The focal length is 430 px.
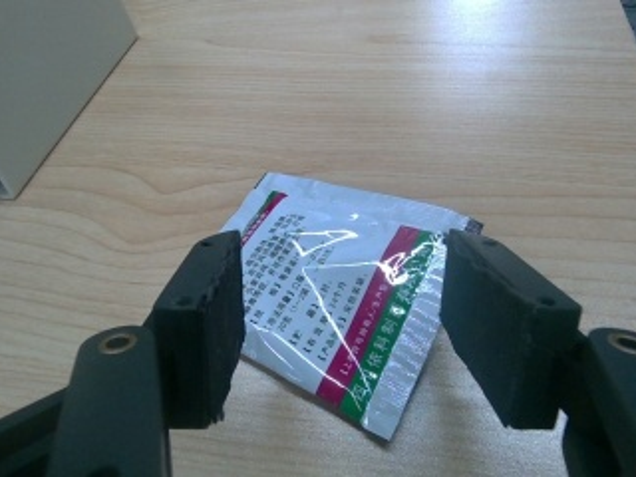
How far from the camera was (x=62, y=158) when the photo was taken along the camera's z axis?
197 millimetres

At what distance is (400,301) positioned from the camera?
0.127 m

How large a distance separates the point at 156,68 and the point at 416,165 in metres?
0.153

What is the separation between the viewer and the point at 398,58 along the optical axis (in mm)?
205

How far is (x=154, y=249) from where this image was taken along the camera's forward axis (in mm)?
160

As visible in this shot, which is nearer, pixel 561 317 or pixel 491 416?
pixel 561 317

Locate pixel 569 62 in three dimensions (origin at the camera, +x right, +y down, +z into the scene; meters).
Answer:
(0.109, -0.076, 0.189)

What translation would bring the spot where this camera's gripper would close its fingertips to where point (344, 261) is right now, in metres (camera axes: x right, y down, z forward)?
(0.002, 0.001, 0.024)

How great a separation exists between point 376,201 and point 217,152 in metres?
0.077

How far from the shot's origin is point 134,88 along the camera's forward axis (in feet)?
0.726

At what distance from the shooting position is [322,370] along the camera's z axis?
12.0cm

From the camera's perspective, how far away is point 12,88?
17.7cm

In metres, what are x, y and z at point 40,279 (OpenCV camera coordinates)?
(-0.104, 0.015, 0.159)

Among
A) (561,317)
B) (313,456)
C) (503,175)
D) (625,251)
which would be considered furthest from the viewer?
(503,175)

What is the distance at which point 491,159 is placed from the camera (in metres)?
0.165

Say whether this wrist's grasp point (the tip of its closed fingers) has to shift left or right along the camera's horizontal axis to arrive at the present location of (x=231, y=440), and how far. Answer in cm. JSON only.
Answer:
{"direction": "left", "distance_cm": 3.0}

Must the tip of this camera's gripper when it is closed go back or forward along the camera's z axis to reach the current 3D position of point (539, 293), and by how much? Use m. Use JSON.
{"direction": "back", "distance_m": 0.043}

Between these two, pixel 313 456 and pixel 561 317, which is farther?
pixel 313 456

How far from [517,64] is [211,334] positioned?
18.7 centimetres

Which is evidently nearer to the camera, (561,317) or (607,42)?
(561,317)

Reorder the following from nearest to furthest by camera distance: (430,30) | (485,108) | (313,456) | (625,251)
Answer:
(313,456) < (625,251) < (485,108) < (430,30)

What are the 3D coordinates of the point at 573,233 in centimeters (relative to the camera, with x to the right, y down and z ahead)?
(8.4, -0.2, 14.4)

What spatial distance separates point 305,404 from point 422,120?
122 mm

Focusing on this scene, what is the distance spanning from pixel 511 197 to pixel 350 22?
0.134m

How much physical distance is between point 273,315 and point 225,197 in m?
0.061

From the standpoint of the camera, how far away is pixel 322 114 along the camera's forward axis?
0.623 feet

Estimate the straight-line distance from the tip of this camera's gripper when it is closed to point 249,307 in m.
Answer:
0.036
